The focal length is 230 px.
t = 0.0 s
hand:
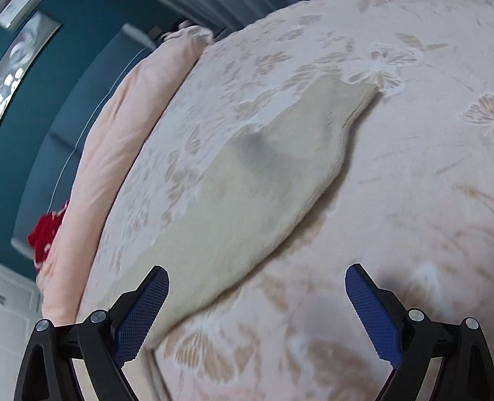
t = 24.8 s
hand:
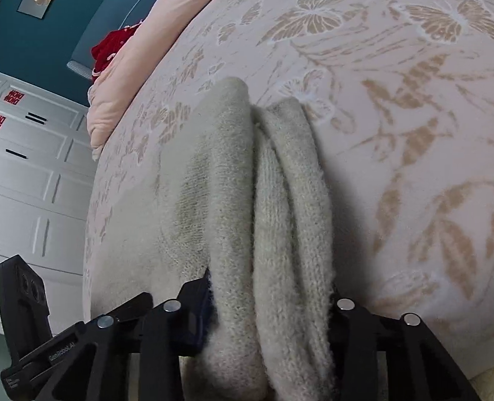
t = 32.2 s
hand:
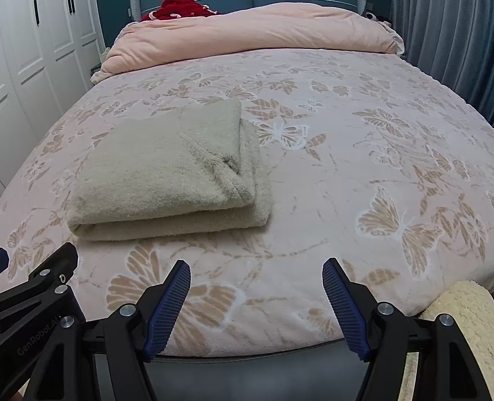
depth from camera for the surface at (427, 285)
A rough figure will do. about 200mm
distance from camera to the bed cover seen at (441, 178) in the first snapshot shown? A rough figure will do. about 115mm
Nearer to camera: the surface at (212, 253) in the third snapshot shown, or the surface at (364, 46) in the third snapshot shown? the surface at (212, 253) in the third snapshot shown
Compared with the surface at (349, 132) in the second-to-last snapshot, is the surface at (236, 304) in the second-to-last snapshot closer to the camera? yep
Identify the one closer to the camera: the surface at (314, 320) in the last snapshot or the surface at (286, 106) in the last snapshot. the surface at (314, 320) in the last snapshot
